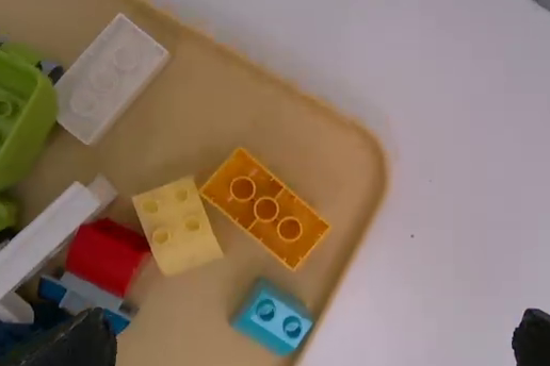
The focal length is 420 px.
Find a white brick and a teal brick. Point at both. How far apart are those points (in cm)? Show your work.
White brick: at (111, 80), depth ≈ 21.8 cm
Teal brick: at (274, 317), depth ≈ 21.0 cm
Difference across the image ≈ 15.0 cm
Depth difference = 21.8 - 21.0 = 0.8 cm
Distance = √(difference across the image² + depth difference²) = √(15.0² + 0.8²) = 15.0 cm
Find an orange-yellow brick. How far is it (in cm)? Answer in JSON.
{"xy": [265, 210], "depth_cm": 22.0}
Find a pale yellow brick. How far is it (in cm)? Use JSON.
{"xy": [178, 226], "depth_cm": 21.3}
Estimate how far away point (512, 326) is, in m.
0.26
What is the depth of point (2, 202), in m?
0.20
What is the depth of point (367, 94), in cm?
25.1
